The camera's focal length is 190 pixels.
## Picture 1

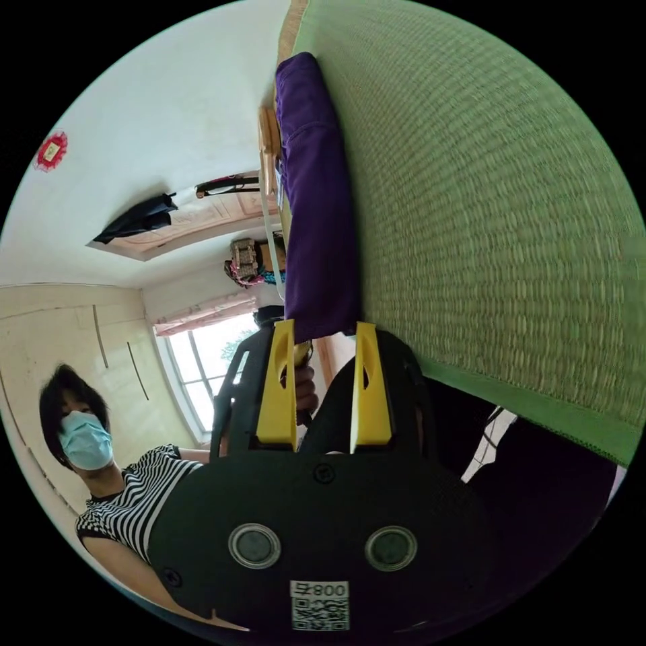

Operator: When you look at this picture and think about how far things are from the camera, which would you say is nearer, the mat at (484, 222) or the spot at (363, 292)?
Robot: the mat at (484, 222)
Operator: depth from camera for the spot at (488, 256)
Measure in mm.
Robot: approx. 85 millimeters
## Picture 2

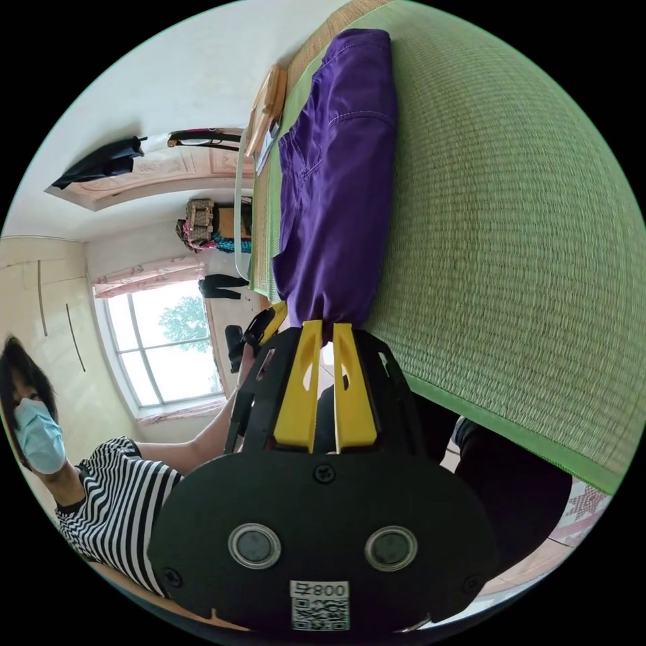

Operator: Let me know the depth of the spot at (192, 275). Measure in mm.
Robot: approx. 3153 millimeters
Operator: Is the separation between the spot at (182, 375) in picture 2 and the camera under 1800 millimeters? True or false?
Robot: false
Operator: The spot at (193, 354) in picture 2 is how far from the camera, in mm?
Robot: approx. 3824 millimeters
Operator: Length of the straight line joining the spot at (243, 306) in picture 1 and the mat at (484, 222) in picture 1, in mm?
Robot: approx. 4311 millimeters
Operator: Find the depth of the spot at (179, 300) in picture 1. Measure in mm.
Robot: approx. 3443 millimeters
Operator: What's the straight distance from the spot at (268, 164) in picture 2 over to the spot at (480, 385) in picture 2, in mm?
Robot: approx. 1140 millimeters
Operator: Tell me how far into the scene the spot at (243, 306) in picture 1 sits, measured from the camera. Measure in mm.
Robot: approx. 3920 millimeters
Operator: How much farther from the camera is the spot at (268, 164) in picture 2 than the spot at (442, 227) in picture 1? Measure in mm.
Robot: 606 millimeters
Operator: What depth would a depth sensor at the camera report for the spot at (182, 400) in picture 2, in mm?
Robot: approx. 3852 millimeters
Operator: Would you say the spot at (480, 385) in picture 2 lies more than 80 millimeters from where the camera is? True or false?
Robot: true
